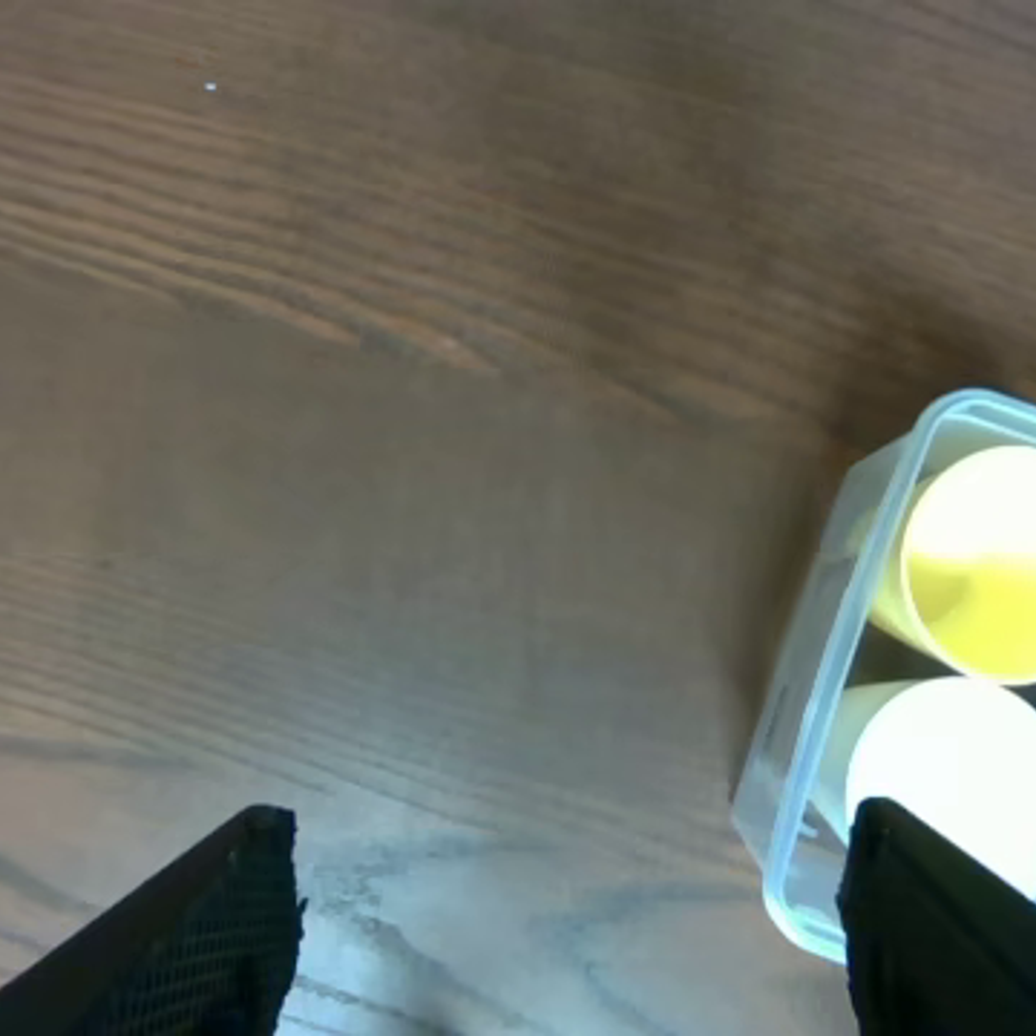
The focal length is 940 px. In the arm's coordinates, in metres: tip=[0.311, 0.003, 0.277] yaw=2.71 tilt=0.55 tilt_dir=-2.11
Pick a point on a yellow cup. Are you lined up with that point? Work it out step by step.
Yellow cup: pixel (1000, 588)
Spot straight below the gripper: (500, 665)
Error right in the image ~ 0.175 m
Error up in the image ~ 0.033 m
Image right, in the arm's axes = (cos(yaw), sin(yaw)) = (cos(2.71), sin(2.71)) = (-0.908, 0.418)
Image up, in the arm's axes = (-sin(yaw), cos(yaw)) = (-0.418, -0.908)
Move = error right * image right + error up * image up = 0.175 * (-0.908, 0.418) + 0.033 * (-0.418, -0.908) = (-0.173, 0.043) m
Target = tip + move = (0.311, 0.003) + (-0.173, 0.043) = (0.138, 0.046) m
Distance to move = sqrt((-0.173)**2 + 0.043**2) = 0.178 m
Lined up (within 0.02 m)? 0.178 >= 0.02, so no
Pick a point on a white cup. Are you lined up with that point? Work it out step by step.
White cup: pixel (942, 746)
Spot straight below the gripper: (500, 665)
Error right in the image ~ 0.142 m
Error up in the image ~ -0.018 m
Image right, in the arm's axes = (cos(yaw), sin(yaw)) = (cos(2.71), sin(2.71)) = (-0.908, 0.418)
Image up, in the arm's axes = (-sin(yaw), cos(yaw)) = (-0.418, -0.908)
Move = error right * image right + error up * image up = 0.142 * (-0.908, 0.418) + (-0.018) * (-0.418, -0.908) = (-0.121, 0.076) m
Target = tip + move = (0.311, 0.003) + (-0.121, 0.076) = (0.190, 0.079) m
Distance to move = sqrt((-0.121)**2 + 0.076**2) = 0.143 m
Lined up (within 0.02 m)? 0.143 >= 0.02, so no
